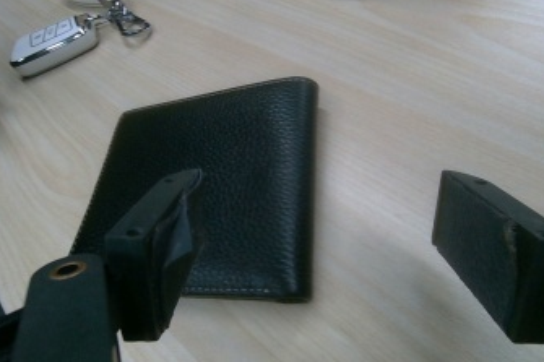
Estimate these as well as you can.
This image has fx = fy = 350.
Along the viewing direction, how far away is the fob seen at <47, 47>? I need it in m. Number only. 0.258
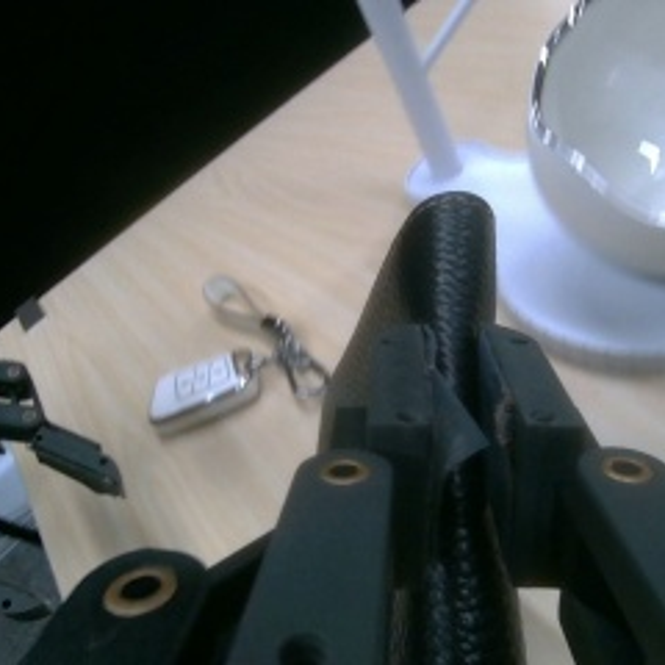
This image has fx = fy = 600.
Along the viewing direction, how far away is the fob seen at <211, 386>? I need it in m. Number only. 0.333
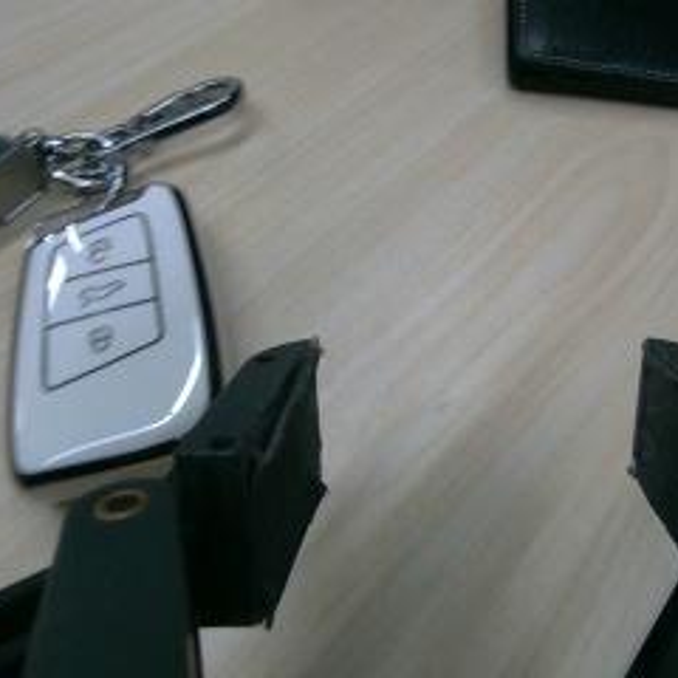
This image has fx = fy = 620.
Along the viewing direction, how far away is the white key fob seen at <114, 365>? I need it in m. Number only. 0.117
